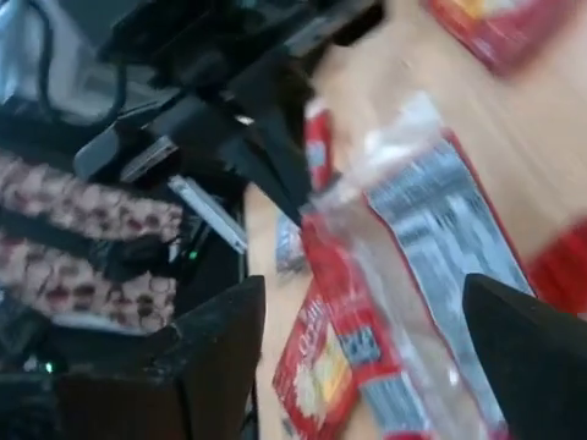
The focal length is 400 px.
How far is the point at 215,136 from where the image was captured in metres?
0.198

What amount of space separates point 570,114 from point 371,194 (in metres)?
0.117

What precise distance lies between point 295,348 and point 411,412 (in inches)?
7.55

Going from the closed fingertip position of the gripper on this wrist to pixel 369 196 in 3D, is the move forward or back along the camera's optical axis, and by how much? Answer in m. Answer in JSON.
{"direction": "forward", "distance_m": 0.060}

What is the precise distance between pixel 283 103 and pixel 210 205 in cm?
40.2

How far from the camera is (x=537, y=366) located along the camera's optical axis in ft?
0.232

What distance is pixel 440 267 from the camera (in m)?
0.154

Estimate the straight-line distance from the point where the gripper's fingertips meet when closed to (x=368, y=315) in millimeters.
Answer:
74

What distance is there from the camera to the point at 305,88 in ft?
0.681

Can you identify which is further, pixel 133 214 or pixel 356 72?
pixel 133 214

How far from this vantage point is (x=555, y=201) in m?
0.185

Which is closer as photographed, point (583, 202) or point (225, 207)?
point (583, 202)

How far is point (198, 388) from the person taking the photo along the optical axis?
0.065 metres

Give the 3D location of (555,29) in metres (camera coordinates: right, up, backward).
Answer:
(0.145, 0.106, -0.207)

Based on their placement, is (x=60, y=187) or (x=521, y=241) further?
(x=60, y=187)

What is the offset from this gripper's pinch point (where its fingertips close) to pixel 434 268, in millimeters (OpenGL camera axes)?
(38, 0, -48)

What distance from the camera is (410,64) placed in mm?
320

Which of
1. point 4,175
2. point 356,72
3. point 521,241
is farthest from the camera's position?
point 4,175

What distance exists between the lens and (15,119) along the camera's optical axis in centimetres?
49.2

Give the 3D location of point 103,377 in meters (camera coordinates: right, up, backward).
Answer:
(-0.020, -0.017, -0.043)

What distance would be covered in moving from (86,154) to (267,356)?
11.33 inches

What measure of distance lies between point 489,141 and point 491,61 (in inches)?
1.91

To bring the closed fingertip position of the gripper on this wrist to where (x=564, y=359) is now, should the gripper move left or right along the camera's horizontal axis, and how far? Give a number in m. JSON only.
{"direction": "right", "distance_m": 0.027}

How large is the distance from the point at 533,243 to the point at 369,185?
0.312ft

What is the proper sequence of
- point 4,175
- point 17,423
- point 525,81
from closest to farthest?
point 17,423 < point 525,81 < point 4,175

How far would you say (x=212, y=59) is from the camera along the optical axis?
7.44 inches

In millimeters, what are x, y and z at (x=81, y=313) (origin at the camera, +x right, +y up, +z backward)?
(-1107, -491, -2148)
